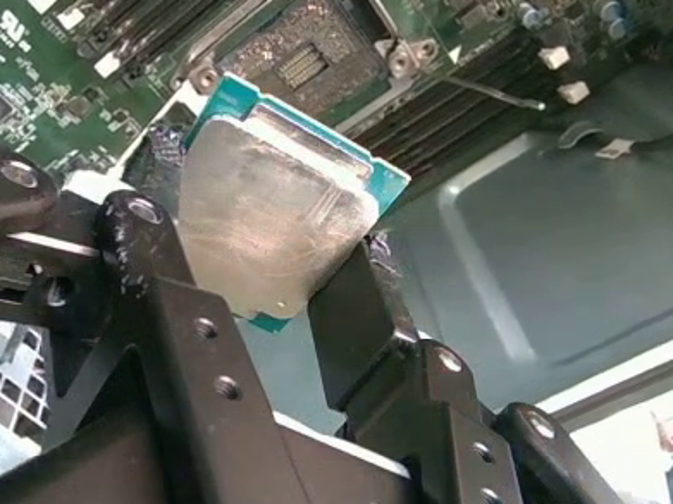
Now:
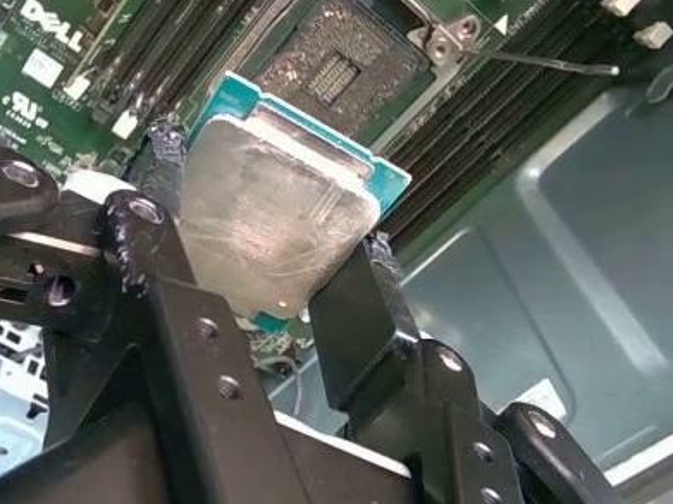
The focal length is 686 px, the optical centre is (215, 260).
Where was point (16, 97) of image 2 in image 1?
[6, 15]
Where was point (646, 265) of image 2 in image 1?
[532, 279]
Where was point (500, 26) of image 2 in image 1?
[452, 55]
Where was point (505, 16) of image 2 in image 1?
[459, 47]
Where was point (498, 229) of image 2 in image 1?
[415, 233]
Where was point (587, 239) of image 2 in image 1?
[489, 252]
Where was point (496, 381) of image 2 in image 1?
hidden
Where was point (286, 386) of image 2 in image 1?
hidden
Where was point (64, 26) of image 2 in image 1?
out of view
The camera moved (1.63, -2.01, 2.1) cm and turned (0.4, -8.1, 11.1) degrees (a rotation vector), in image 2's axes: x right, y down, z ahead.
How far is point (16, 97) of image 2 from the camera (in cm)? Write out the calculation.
Match in image 1: (6, 15)
Lens distortion: small
Corrected for the turn = (6, 15) rotated by (-0.4, 8.1, -11.1) degrees = (67, 63)
Parallax in x = 67 - 16 = 51 px
Pixels from centre = 67 - 215 = -148 px
Depth = (focal length * move right - pixels from centre * move ahead) / parallax = (686 * 1.63 - (-148) * 2.1) / 51 = (1118.18 - (-310.8)) / 51 = 1428.98 / 51 = 28.0 cm
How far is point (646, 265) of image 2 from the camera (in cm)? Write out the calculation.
Match in image 1: (532, 279)
Lens distortion: small
Corrected for the turn = (532, 279) rotated by (-0.4, 8.1, -11.1) degrees = (656, 209)
Parallax in y = 209 - 265 = -56 px
Pixels from centre = 209 - 260 = -51 px
Depth = (focal length * move down - pixels from centre * move ahead) / parallax = (686 * (-2.01) - (-51) * 2.1) / (-56) = (-1378.86 - (-107.1)) / (-56) = -1271.76 / (-56) = 22.7 cm
